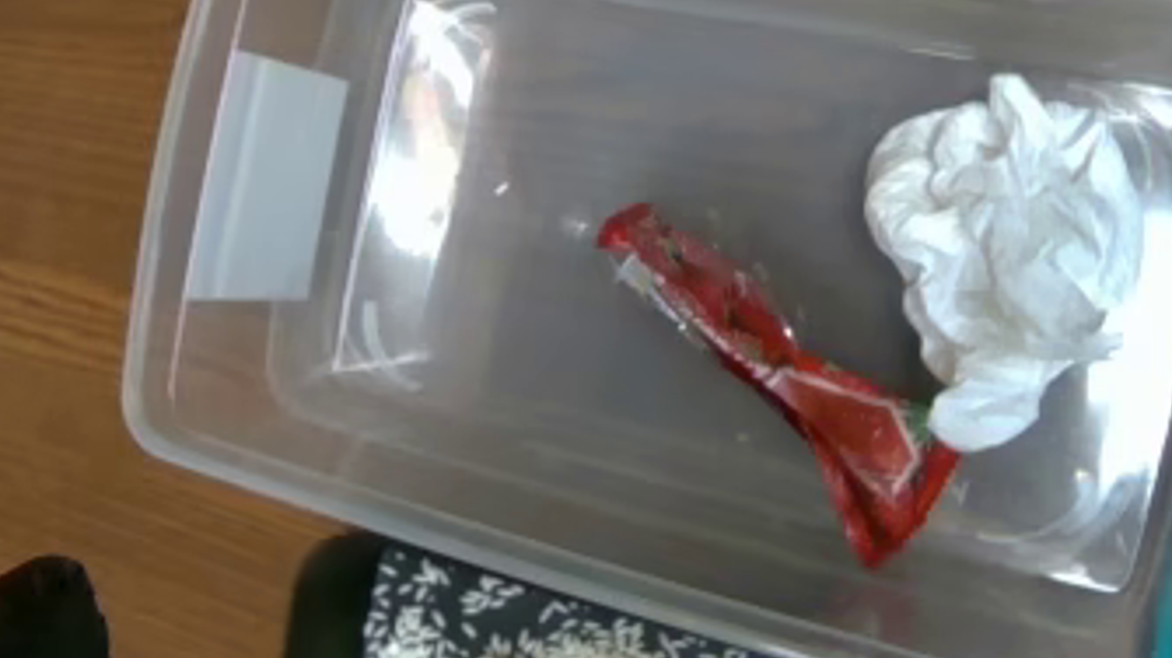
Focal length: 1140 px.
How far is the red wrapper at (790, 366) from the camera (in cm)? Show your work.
Real span ≈ 12.4 cm
Edges: (666, 221), (922, 522)
Span in pixels = √((922 − 666)² + (522 − 221)²) = 395 px
Depth = focal length × real span ÷ span in pixels = 1140 × 12.4 ÷ 395 = 35.8 cm
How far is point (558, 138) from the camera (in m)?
0.418
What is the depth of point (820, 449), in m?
0.350
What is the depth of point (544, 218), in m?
0.418
